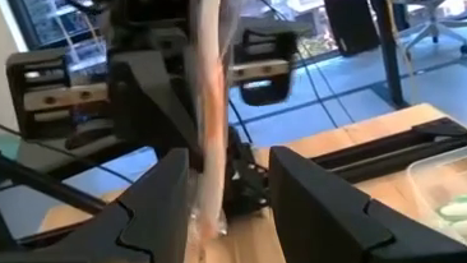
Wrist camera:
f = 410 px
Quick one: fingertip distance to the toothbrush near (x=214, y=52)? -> approx. 5.6 cm
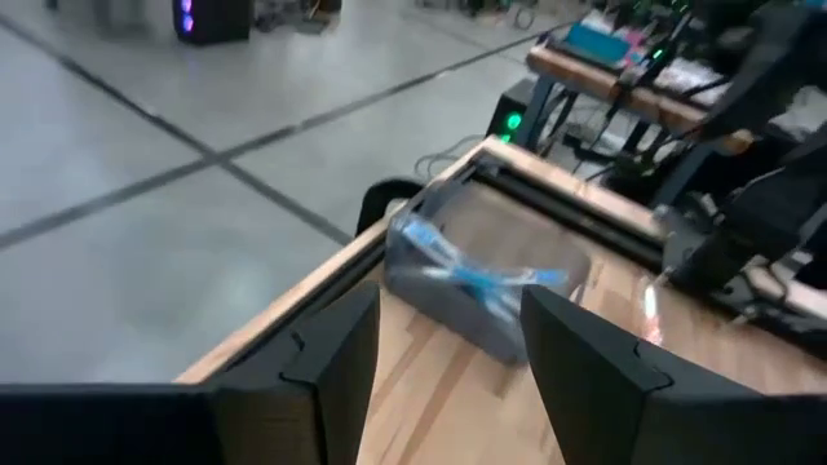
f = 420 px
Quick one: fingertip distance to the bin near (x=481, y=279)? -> approx. 34.3 cm
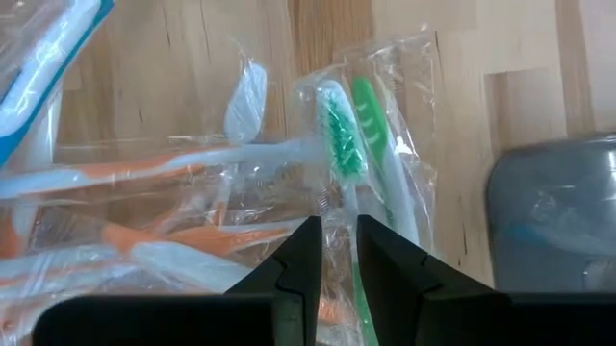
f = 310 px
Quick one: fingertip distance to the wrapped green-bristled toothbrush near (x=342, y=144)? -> approx. 3.5 cm
